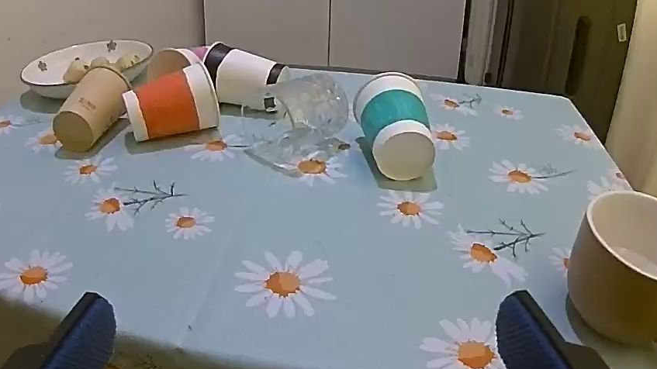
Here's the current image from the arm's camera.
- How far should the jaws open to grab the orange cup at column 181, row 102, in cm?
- 6.3 centimetres
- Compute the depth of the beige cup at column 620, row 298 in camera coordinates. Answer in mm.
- 224 millimetres
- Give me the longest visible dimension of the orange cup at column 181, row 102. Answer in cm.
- 9.2 centimetres
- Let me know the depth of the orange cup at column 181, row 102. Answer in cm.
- 46.7 centimetres
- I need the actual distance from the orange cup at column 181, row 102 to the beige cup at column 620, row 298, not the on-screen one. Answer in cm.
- 41.6 centimetres
